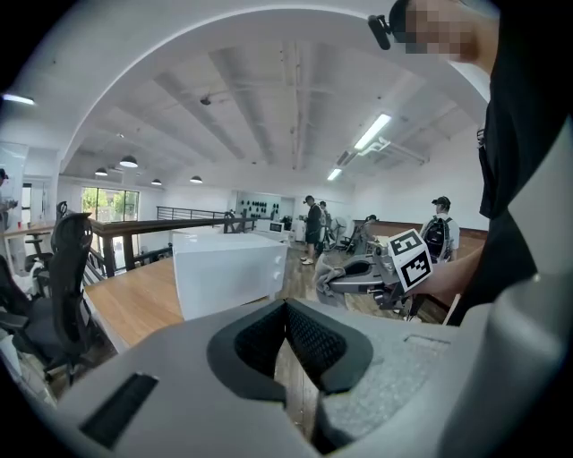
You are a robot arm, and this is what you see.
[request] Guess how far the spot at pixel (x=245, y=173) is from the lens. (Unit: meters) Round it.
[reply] 5.49
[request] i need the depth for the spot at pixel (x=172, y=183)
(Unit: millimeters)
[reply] 5311
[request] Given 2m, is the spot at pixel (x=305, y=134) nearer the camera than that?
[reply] No.
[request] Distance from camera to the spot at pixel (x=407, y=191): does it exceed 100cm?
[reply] Yes.
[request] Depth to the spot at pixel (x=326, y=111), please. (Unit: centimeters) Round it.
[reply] 229
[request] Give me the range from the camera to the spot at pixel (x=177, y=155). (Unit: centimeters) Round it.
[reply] 450
